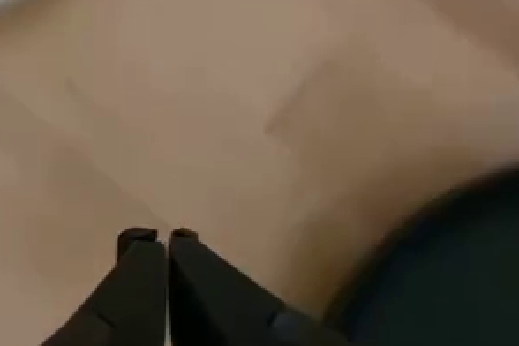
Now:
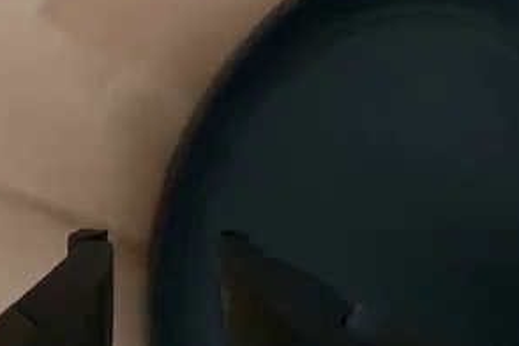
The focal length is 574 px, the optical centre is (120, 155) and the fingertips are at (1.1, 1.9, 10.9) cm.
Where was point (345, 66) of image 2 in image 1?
[513, 243]
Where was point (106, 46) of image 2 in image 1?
[310, 167]
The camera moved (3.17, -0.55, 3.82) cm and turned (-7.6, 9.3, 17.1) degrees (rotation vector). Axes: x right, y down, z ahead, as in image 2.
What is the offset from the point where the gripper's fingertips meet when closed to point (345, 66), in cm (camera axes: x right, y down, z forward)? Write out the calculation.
In image 1: (513, 243)
Lens distortion: too large to triangulate
Depth by eye ≈ 17.5 cm
Right of the camera = (x − centre x) × depth / focal length = (345 − 120) × 17.5 / 574 = 6.9 cm
Down from the camera = (y − centre y) × depth / focal length = (66 − 155) × 17.5 / 574 = -2.7 cm
Offset = (right, down, depth) − fingertips = (6.9, -2.7, 17.5) − (1.1, 1.9, 10.9) = (5.8, -4.6, 6.6) cm
Between the fingers? no
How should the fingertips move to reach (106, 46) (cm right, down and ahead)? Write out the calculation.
In image 1: (310, 167)
Lens distortion: small
Without the rotation = (310, 167) rotated by (7.6, -9.3, -17.1) degrees = (198, 51)
Parallax in x = 198 − 106 = 92 px
Pixels from centre = 198 − 120 = 78 px
Depth = (focal length × move right − pixels from centre × move ahead) / parallax = (574 × 3.17 − 78 × 3.82) / 92 = (1819.58 − 297.96) / 92 = 1521.62 / 92 = 16.5 cm
Right of the camera = (x − centre x) × depth / focal length = (106 − 120) × 16.5 / 574 = -0.4 cm
Down from the camera = (y − centre y) × depth / focal length = (46 − 155) × 16.5 / 574 = -3.1 cm
Offset = (right, down, depth) − fingertips = (-0.4, -3.1, 16.5) − (1.1, 1.9, 10.9) = (-1.5, -5.0, 5.6) cm
Between the fingers? no
